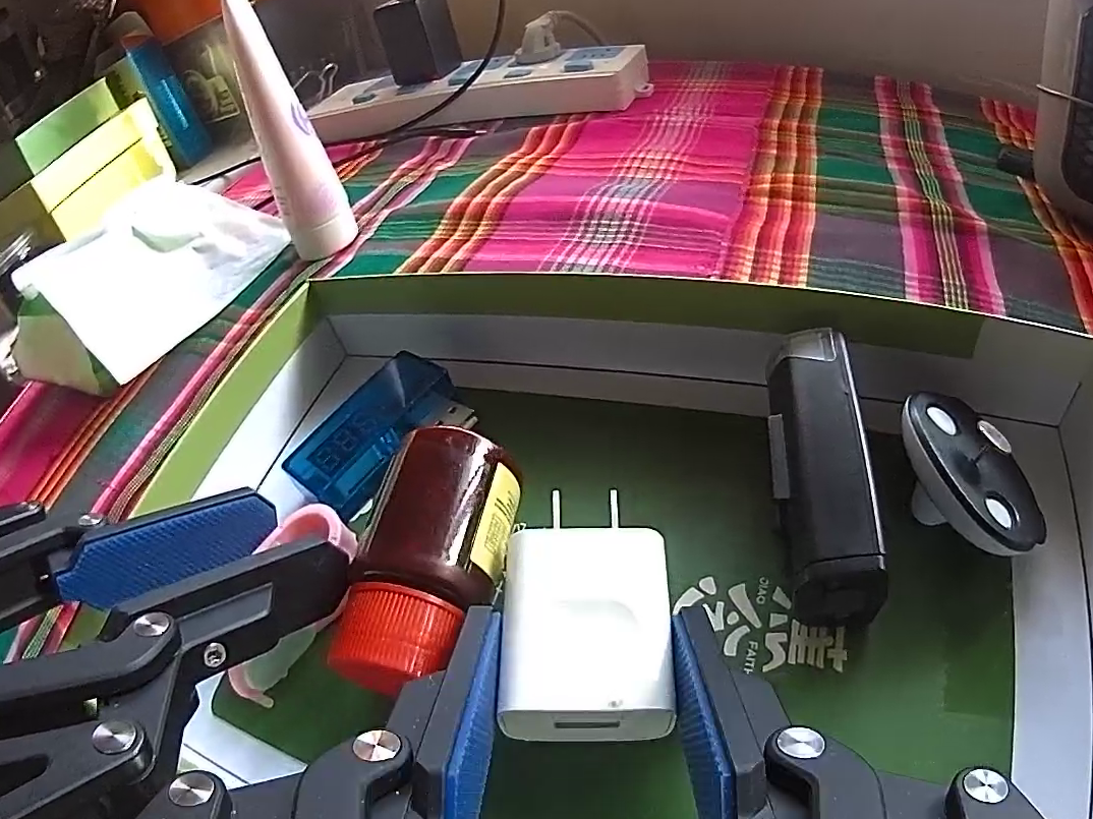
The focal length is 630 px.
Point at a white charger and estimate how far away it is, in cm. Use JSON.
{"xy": [586, 668], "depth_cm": 10.7}
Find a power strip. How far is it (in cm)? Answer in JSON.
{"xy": [586, 76], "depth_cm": 31.8}
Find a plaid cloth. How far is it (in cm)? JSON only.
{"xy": [745, 173], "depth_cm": 25.8}
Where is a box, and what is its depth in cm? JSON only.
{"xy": [134, 127], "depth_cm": 40.4}
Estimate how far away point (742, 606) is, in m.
0.133
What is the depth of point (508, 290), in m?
0.171
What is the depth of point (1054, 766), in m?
0.094
